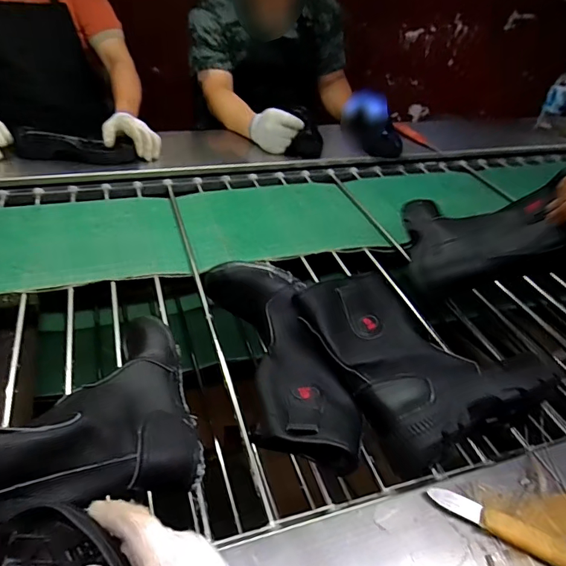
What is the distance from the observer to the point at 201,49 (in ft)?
4.124

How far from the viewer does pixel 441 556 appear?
419mm

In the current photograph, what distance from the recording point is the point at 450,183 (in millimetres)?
1174

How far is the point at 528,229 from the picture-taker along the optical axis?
2.117ft

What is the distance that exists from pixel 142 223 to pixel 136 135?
0.265 m

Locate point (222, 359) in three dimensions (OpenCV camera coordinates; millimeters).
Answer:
(-88, 112, 616)

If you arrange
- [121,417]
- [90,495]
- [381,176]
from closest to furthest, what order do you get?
[90,495] → [121,417] → [381,176]

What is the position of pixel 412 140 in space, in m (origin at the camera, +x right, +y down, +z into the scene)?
(0.360, -0.398, 1.266)

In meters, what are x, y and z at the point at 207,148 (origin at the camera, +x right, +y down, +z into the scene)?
(-0.240, -0.422, 1.372)

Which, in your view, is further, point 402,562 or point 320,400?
point 320,400

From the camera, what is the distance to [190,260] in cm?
79.7

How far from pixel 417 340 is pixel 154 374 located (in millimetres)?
343

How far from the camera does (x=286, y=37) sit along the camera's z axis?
1359 millimetres

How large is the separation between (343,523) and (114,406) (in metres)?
0.268

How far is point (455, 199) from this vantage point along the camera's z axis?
1096 millimetres

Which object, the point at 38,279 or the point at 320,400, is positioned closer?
the point at 320,400

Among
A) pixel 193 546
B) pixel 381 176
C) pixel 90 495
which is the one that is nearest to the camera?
pixel 193 546

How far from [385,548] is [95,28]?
1.417 metres

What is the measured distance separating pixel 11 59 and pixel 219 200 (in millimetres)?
761

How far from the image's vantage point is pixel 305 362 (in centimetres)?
58.0

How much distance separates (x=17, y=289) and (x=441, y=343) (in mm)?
695

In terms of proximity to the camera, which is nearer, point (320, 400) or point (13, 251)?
point (320, 400)

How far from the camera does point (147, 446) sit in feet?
1.424
